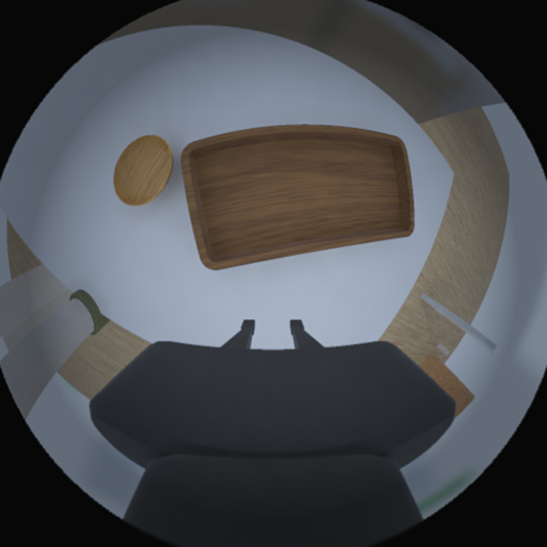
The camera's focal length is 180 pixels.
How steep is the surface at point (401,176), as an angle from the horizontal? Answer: 89 degrees
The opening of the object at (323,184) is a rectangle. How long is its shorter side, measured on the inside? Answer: 12.1cm
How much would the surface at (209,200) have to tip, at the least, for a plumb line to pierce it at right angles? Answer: 0 degrees
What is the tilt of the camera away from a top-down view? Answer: 20 degrees
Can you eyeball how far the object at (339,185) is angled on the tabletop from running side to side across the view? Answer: 9 degrees
